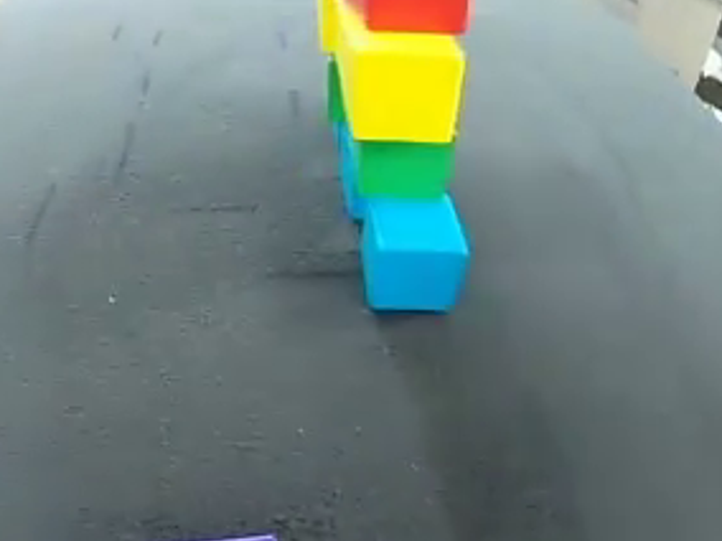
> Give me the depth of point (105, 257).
Roughly 19.2 cm.
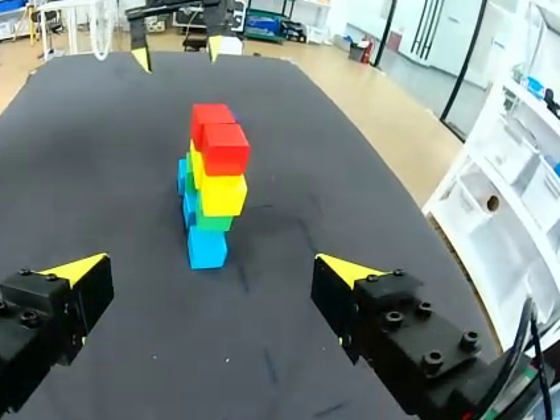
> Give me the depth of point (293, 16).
Roughly 372.4 cm.
